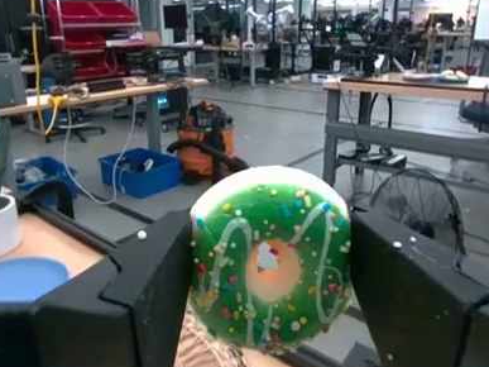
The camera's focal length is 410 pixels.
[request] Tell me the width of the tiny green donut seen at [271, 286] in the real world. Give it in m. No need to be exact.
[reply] 0.04 m
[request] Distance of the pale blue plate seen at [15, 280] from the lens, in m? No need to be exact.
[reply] 0.55 m
